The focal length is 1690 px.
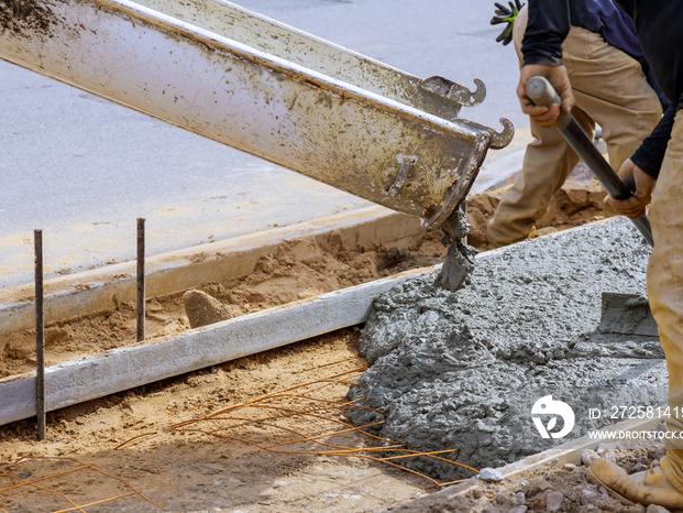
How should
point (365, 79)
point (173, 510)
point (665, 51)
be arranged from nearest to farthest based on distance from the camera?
point (665, 51), point (173, 510), point (365, 79)

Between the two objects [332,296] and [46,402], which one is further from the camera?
[332,296]

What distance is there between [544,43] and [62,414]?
3108mm

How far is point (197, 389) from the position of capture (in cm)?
788

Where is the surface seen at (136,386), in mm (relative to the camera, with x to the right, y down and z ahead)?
(-934, 595, 7696)

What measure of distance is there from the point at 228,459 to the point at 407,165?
4.57 ft

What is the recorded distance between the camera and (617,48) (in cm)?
947

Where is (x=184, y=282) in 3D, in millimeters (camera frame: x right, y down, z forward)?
(-883, 145, 9466)

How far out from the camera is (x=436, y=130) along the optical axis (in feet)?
22.5

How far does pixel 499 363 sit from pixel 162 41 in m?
2.24

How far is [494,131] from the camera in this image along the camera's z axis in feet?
22.9

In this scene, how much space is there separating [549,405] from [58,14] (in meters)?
2.45

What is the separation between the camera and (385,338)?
8.52 meters

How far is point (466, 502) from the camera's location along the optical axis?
532 cm

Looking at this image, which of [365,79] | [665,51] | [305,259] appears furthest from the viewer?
[305,259]

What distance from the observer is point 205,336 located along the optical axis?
7.83m

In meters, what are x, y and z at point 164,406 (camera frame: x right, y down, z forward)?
(-0.80, 0.68, 7.59)

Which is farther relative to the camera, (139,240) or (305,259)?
(305,259)

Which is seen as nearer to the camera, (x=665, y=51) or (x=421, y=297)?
(x=665, y=51)

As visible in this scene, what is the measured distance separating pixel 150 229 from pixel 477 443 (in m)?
5.36

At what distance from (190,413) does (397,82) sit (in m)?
2.12

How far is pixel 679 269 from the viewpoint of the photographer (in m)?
4.99

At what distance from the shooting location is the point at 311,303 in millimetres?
8593
